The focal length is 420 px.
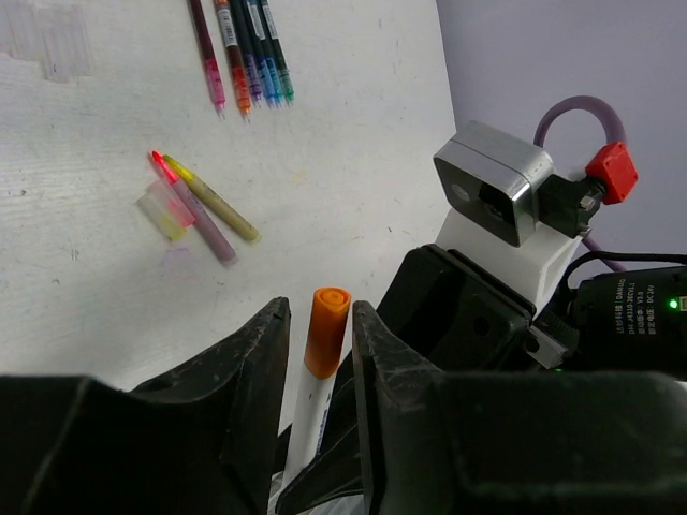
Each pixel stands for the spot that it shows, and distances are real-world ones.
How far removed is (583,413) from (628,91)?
30.42 inches

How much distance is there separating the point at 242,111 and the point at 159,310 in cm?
18.9

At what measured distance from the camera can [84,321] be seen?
0.27m

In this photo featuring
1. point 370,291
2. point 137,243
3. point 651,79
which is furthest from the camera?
point 651,79

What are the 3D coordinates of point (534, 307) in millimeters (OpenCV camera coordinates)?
(87, 20, 184)

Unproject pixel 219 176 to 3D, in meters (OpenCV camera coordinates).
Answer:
(-0.098, -0.072, 0.354)

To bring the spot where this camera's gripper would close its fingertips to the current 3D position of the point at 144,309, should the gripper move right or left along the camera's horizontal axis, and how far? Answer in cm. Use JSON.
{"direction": "left", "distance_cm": 13.1}

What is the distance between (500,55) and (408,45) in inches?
7.65

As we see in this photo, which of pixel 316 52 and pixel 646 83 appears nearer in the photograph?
pixel 316 52

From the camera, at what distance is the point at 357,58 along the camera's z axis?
0.52m

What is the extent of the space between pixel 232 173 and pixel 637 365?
31.2cm

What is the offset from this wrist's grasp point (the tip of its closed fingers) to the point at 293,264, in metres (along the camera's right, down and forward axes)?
(-0.036, -0.014, 0.268)

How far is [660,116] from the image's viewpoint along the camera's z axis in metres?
0.61

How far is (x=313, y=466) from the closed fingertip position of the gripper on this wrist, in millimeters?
71

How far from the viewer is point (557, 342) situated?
175mm

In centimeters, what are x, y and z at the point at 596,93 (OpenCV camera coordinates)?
(40.5, -26.1, 64.7)

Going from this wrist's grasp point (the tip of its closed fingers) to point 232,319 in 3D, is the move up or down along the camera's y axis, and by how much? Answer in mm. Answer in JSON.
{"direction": "down", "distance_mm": 32}

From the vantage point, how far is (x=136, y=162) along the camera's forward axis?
0.30 meters

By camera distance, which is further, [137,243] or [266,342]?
[137,243]

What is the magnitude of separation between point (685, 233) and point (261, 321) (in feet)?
2.47

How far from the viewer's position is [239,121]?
0.37 metres

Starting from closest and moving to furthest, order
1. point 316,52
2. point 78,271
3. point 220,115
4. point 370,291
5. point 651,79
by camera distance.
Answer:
1. point 78,271
2. point 220,115
3. point 316,52
4. point 370,291
5. point 651,79

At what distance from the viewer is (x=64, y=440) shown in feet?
0.11

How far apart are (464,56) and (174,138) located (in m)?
0.61

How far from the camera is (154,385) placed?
74 millimetres

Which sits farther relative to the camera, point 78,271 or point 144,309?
point 144,309

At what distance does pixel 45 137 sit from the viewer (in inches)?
10.07
